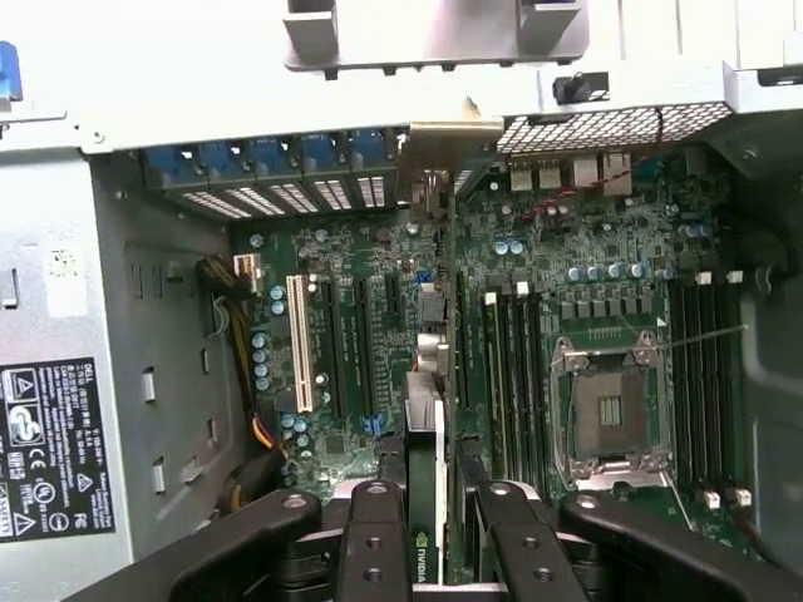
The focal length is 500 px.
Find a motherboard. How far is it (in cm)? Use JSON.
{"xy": [597, 351], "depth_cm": 31.8}
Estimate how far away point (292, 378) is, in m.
0.32
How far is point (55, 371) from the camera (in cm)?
17.4
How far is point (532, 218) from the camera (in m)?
0.31
